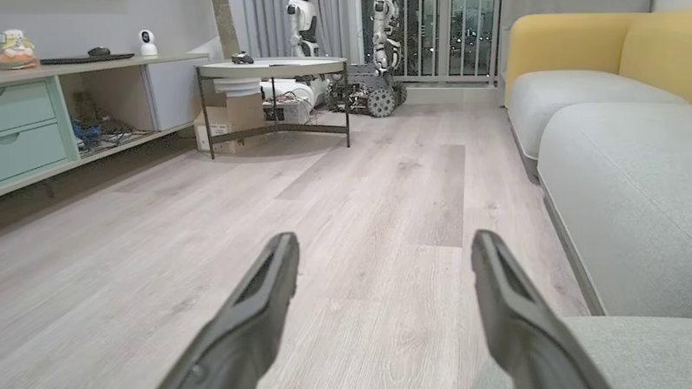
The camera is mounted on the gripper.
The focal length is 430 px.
How far is pixel [148, 279] from me, looking through this camera?
=> It's 1.2m away.
Estimate how far from the lens pixel [452, 89] is.
=> About 3.7m.
Range to pixel [0, 37]?
=> I'd estimate 1.7m.
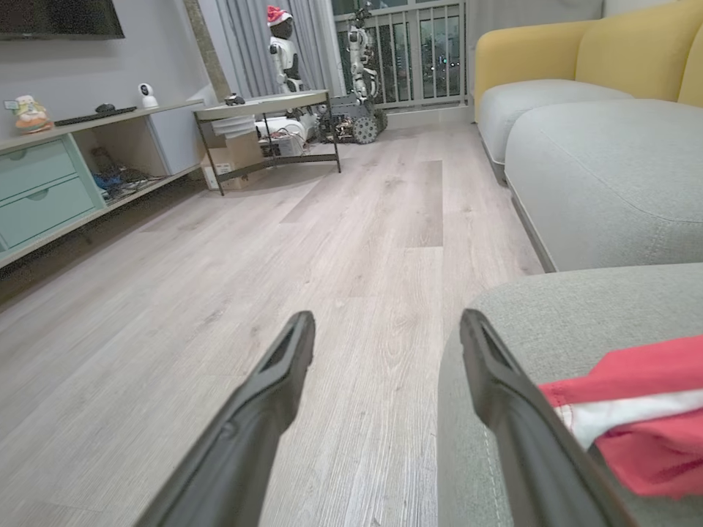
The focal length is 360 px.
How far is pixel [110, 115] from me, looking through this camera?
=> It's 1.9m away.
Estimate how far from the lens pixel [1, 231] is.
=> About 1.3m.
Range to pixel [171, 189]?
=> I'd estimate 2.6m.
